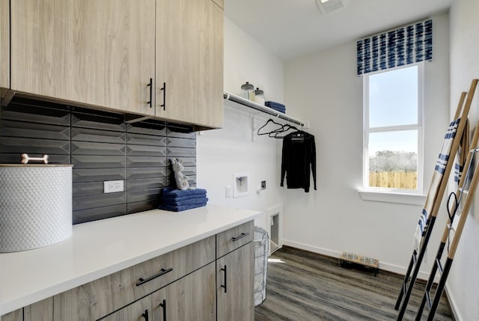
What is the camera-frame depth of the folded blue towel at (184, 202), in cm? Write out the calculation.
Opposite edges: (162, 204), (207, 200)
True span parallel to the image plane ≈ 32.8 cm
Apparent span = √((207 − 162)² + (204 − 200)²) = 45 px
Focal length ≈ 230 px
Depth = focal length × true span / apparent span = 230 × 32.8 / 45 = 167.6 cm
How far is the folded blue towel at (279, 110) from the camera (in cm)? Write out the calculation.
Opposite edges: (271, 108), (285, 109)
True span parallel to the image plane ≈ 17.7 cm
Apparent span = √((285 − 271)² + (109 − 108)²) = 14 px
Depth = focal length × true span / apparent span = 230 × 17.7 / 14 = 290.8 cm
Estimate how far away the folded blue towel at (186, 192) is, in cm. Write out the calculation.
Opposite edges: (161, 192), (206, 192)
True span parallel to the image plane ≈ 33.5 cm
Apparent span = 206 − 161 = 45 px
Depth = focal length × true span / apparent span = 230 × 33.5 / 45 = 171.2 cm
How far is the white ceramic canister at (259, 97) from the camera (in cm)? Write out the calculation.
Opposite edges: (259, 87), (260, 104)
True span parallel to the image plane ≈ 18.5 cm
Apparent span = √((260 − 259)² + (104 − 87)²) = 17 px
Depth = focal length × true span / apparent span = 230 × 18.5 / 17 = 250.3 cm
